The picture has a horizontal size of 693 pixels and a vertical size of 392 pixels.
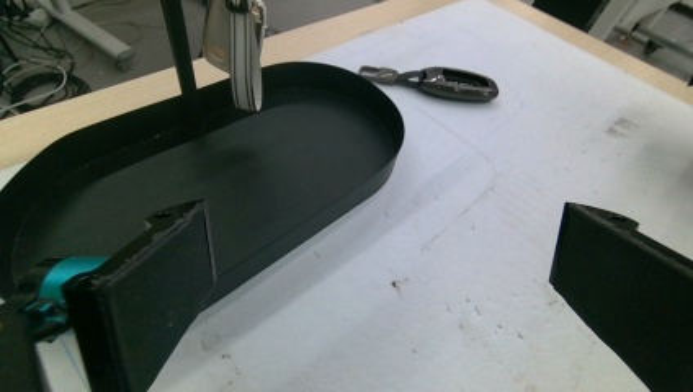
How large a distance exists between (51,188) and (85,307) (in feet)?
0.819

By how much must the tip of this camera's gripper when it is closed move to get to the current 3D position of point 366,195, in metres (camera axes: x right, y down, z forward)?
(0.006, -0.008, 0.166)

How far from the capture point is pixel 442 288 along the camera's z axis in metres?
0.246

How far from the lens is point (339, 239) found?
0.851ft

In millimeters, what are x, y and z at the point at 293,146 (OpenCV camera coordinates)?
(-46, -43, 308)

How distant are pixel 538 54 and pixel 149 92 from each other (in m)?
0.485

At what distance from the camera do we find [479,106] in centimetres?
38.4

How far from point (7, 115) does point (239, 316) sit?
52.73 inches

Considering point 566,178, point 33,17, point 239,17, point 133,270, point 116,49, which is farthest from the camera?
point 33,17

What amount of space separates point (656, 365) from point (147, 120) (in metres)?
0.312

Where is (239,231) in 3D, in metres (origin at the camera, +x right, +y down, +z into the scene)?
(-0.076, 0.025, 0.250)

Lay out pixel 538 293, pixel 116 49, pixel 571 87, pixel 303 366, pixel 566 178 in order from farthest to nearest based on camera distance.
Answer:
1. pixel 116 49
2. pixel 571 87
3. pixel 566 178
4. pixel 538 293
5. pixel 303 366

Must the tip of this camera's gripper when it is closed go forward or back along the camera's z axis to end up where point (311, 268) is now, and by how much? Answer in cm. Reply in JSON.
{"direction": "forward", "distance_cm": 12.8}

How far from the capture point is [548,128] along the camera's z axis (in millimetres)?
379

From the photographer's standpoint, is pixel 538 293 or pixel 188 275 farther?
pixel 538 293

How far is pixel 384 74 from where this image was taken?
1.252 feet

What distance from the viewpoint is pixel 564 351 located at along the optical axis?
231 millimetres

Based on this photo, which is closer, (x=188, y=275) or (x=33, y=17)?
(x=188, y=275)

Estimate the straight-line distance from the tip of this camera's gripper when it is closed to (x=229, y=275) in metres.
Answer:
0.126

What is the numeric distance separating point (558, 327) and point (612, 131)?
0.270 metres

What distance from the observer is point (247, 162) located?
0.290m

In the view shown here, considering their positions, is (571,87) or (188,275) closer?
(188,275)

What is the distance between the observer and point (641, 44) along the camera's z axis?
7.209 feet

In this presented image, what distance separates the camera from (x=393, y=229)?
0.271 m

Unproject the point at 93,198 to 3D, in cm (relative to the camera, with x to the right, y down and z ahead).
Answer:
(-17.8, 0.2, 24.8)

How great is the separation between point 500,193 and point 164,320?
29.7cm

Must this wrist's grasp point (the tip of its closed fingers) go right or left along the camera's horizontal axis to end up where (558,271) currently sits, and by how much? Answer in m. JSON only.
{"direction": "right", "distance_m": 0.047}
